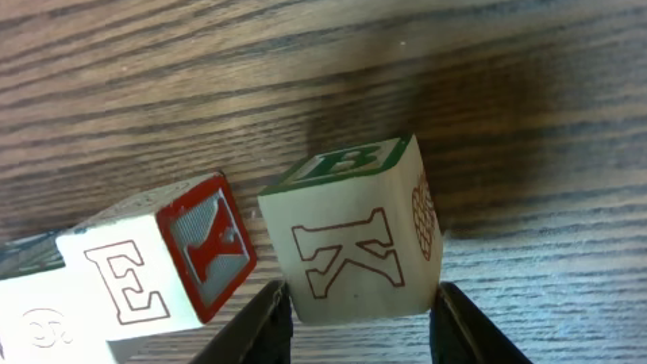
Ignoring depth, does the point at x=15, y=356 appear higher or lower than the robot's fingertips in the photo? lower
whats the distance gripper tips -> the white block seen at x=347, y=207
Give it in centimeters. 2.6
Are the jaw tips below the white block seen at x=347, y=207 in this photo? yes
